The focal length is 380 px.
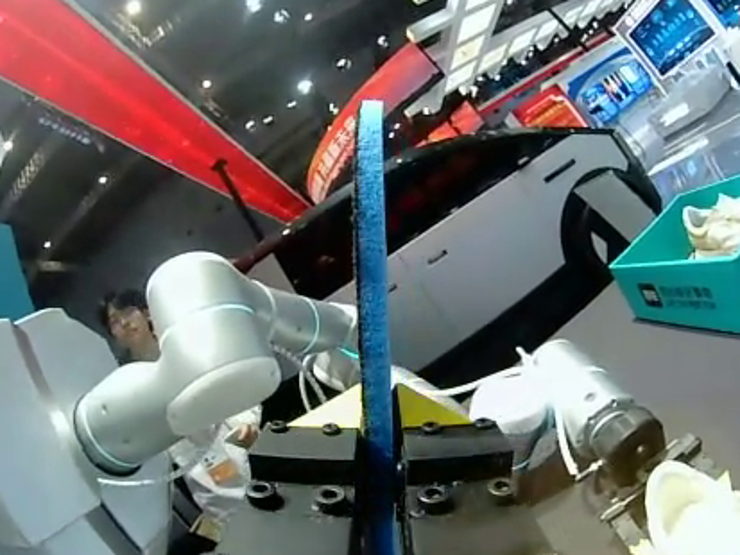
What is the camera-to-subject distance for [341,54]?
6.084 metres

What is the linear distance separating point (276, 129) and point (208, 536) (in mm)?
6820

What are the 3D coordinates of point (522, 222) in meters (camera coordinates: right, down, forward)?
(1.113, -0.390, 2.610)

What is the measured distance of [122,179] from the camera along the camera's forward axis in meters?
5.637

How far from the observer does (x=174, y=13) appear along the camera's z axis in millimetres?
3713

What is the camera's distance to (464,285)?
2655mm

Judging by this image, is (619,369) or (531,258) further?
(531,258)

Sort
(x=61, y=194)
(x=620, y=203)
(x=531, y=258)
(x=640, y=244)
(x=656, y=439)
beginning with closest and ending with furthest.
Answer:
(x=656, y=439) < (x=640, y=244) < (x=620, y=203) < (x=531, y=258) < (x=61, y=194)

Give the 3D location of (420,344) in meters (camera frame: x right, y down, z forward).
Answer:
(0.357, 0.485, 2.698)

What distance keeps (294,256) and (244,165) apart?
15.191 ft

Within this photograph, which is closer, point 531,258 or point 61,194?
point 531,258

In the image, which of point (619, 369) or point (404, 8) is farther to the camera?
point (404, 8)

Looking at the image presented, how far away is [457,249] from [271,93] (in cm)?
523.5

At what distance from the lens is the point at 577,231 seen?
101.38 inches

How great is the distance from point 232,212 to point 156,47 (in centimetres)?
340.2

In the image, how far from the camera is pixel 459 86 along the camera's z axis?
681.6cm

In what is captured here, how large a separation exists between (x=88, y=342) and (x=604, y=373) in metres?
0.745

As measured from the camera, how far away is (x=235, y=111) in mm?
6057

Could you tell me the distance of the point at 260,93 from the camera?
598.2cm

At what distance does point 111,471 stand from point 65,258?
795.3cm

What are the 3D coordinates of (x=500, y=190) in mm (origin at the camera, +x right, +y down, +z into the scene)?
(955, -628, 2615)

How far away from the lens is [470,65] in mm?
6629

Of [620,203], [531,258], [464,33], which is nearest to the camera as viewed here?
[620,203]
